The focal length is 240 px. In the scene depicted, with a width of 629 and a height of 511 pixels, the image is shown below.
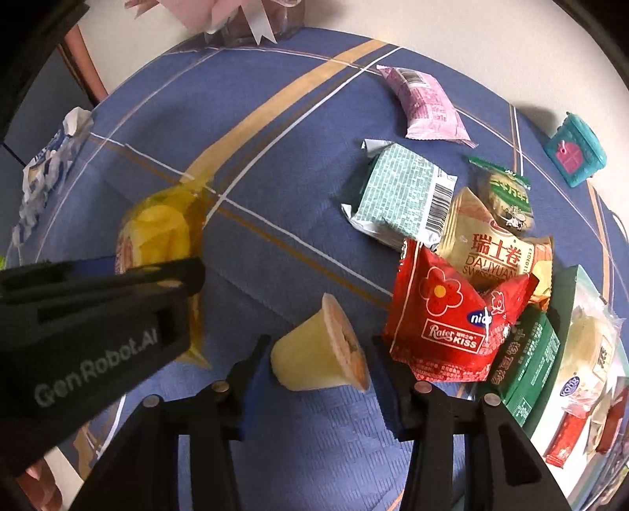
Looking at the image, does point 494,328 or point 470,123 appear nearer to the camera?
point 494,328

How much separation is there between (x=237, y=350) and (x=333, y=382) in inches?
2.36

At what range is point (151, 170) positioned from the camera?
0.154 metres

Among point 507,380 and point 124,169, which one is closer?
point 507,380

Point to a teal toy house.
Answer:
[574,152]

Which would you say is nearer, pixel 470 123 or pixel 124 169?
pixel 124 169

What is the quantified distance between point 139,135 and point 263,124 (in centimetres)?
14.7

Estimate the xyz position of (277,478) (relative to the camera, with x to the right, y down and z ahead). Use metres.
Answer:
(-0.023, 0.115, 0.101)

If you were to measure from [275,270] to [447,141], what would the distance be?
0.181m

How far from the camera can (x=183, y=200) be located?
0.373 ft

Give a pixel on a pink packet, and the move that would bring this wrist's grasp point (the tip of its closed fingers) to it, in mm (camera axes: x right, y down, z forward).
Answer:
(427, 104), offset (83, -171, 10)

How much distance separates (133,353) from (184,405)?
0.134ft

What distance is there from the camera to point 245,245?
137 mm

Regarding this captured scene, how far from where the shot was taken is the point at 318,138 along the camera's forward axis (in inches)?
6.35

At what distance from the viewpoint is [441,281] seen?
0.086 m

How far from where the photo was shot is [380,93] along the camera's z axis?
18.3cm

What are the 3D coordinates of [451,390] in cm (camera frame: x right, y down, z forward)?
(7.9, 6.8, 11.7)

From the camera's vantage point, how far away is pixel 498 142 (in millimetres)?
173

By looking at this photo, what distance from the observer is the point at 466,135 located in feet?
0.489

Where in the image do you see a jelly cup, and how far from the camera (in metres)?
[319, 346], 0.088 metres
